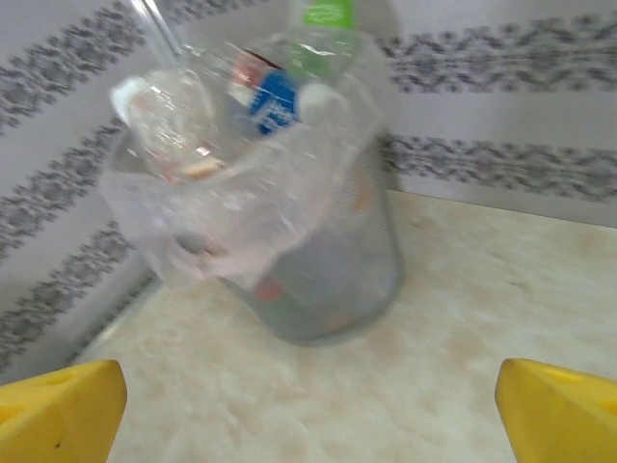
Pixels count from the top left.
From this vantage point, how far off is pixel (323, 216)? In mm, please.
About 297 millimeters from the camera.

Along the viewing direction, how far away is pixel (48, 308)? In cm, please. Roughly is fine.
Its depth is about 62 centimeters.

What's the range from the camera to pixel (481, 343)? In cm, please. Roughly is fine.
Approximately 40 centimeters.

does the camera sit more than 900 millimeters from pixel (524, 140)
Nope.

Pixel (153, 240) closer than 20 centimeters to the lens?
Nope.

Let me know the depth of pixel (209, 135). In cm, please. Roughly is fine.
That's 31 centimeters.

